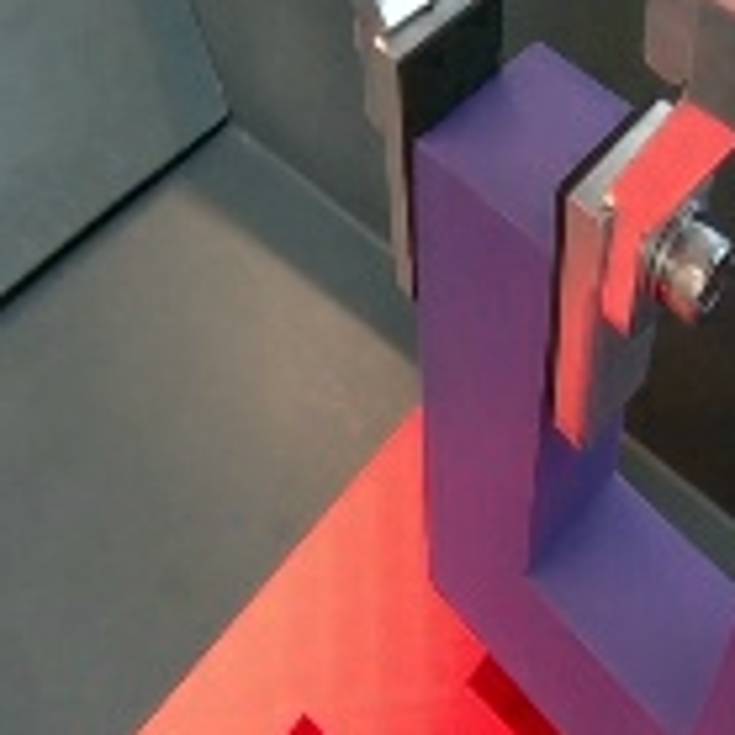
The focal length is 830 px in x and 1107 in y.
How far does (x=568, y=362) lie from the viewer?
128 millimetres

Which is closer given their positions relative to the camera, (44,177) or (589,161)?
(589,161)

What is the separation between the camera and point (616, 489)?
180mm

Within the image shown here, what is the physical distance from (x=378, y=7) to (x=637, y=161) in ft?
0.15

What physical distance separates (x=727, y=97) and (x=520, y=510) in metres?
0.07

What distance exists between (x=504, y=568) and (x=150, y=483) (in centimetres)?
20.9

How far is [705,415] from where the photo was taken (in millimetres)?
298

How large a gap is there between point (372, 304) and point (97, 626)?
0.16m

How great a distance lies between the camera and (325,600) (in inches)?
9.69

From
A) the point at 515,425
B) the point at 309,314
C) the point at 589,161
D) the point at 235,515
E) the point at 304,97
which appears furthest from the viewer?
the point at 304,97

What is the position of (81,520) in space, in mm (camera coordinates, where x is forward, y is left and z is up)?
(341, 112, -47)

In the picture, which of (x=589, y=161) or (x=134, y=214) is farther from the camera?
(x=134, y=214)

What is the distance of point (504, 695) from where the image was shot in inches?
9.35

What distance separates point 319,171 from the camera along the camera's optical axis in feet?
1.39

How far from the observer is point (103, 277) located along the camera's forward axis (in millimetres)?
415

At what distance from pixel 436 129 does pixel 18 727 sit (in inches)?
9.54

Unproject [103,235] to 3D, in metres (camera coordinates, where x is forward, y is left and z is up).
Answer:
(0.431, 0.128, 0.047)

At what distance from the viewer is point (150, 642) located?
30.8cm

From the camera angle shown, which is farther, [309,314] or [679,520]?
[309,314]

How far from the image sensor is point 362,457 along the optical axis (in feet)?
1.11

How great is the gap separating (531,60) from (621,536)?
7.7 cm

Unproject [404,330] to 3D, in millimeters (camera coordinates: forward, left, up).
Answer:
(373, -17, 12)

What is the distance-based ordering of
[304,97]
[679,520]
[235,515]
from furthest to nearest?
[304,97]
[235,515]
[679,520]
